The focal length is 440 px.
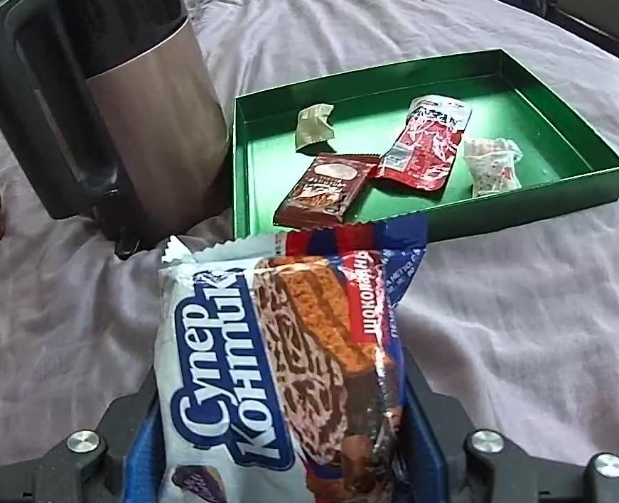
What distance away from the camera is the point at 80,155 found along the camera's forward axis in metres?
0.268

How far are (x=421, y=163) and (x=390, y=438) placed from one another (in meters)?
0.284

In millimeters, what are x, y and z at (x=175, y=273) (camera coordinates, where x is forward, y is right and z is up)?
(104, -33, -5)

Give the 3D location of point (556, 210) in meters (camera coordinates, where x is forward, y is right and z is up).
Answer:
(0.280, 0.179, 0.028)

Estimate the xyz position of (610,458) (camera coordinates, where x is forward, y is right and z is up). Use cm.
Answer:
(6.6, 6.1, -4.2)

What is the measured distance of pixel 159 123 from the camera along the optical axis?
11.12 inches

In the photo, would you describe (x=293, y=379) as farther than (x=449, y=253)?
No

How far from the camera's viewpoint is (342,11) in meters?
0.619

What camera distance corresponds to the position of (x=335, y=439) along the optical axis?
0.276ft

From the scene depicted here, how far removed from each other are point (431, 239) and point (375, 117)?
17.2 cm

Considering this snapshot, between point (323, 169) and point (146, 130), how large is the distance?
14.2cm

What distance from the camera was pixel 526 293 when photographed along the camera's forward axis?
0.790 feet

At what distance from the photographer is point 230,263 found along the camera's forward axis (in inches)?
4.19

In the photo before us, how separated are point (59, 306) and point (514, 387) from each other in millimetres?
298

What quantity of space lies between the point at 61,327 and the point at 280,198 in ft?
0.639

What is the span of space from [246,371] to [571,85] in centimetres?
46.0

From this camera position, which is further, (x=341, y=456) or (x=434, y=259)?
(x=434, y=259)

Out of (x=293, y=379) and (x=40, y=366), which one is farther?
(x=40, y=366)

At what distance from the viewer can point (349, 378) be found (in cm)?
8.7

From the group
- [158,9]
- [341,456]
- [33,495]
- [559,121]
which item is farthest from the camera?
[559,121]

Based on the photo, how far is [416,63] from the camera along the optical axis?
1.361 ft

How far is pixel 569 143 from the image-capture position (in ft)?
1.093

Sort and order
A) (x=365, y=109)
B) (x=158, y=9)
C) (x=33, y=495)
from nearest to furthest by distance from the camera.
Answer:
(x=33, y=495), (x=158, y=9), (x=365, y=109)
